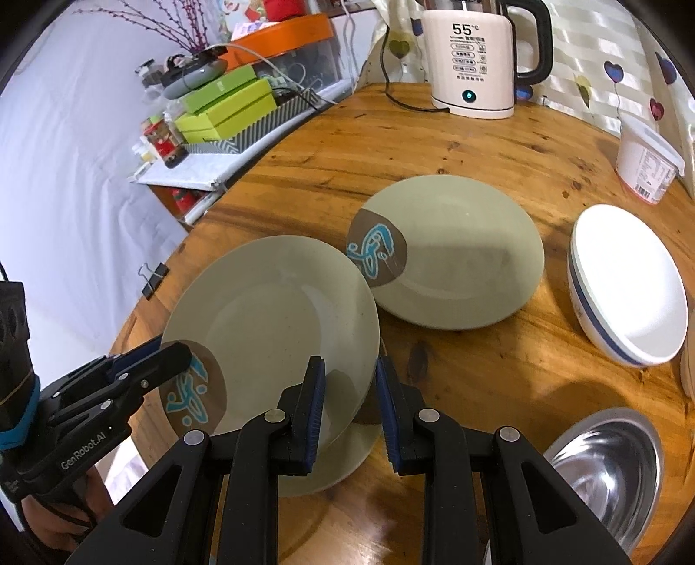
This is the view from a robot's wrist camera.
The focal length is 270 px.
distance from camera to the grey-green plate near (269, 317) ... 0.166 metres
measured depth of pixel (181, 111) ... 0.499 metres
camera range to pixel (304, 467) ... 0.063 metres
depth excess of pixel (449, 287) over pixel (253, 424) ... 0.100 metres
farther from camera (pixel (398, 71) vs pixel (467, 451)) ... pixel (398, 71)
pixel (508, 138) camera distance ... 0.261 metres
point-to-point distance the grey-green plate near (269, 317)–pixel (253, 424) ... 0.099 metres
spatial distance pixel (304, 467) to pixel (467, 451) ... 0.045 metres
